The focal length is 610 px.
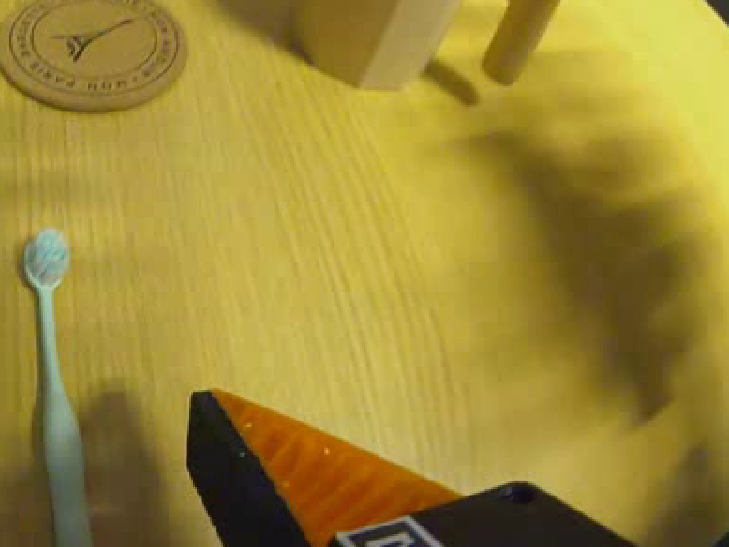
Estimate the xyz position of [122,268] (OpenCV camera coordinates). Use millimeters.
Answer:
(-87, -1, 205)

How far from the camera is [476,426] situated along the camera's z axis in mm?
239

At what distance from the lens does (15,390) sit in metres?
0.172

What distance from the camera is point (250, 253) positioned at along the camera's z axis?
227mm

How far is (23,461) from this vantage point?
0.163m

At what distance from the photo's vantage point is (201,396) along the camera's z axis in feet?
0.505

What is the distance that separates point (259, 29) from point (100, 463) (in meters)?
0.247

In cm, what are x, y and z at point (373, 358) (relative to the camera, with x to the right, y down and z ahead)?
(0.6, 3.6, 23.0)

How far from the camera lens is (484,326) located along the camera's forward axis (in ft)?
0.849

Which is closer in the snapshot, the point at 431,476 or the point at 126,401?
the point at 126,401

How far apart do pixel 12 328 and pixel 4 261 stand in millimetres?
30

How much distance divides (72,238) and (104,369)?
59mm

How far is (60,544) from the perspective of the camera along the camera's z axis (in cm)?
15.5

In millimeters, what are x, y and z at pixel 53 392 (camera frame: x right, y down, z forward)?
(-94, 47, 171)

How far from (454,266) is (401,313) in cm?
3.8

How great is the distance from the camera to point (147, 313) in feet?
0.661

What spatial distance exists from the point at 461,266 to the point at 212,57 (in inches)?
6.42

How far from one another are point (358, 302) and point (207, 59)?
0.491 ft

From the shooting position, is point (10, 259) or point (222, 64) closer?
point (10, 259)

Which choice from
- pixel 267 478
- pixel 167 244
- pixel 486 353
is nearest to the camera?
pixel 267 478

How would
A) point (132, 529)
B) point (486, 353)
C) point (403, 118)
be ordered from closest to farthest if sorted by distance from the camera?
1. point (132, 529)
2. point (486, 353)
3. point (403, 118)

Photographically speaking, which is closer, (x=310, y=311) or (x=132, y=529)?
(x=132, y=529)

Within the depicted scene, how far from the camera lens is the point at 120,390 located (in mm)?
186
